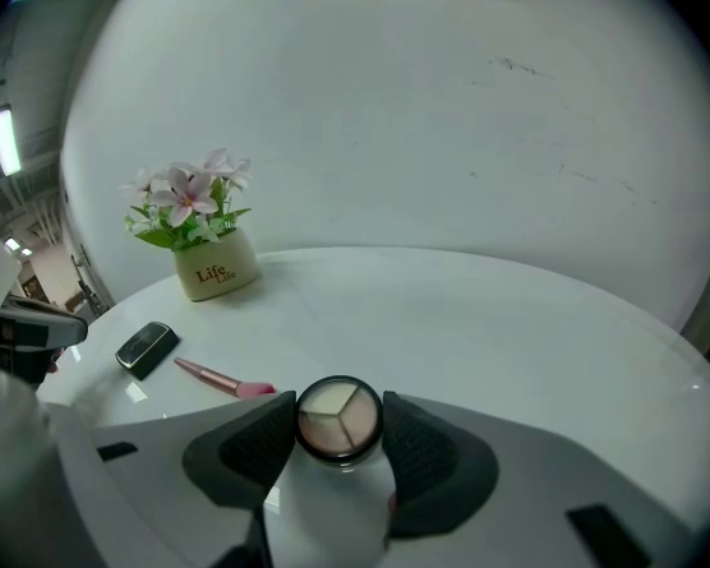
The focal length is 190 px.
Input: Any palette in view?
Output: Yes
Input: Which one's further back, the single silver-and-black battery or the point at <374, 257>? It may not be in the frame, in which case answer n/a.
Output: n/a
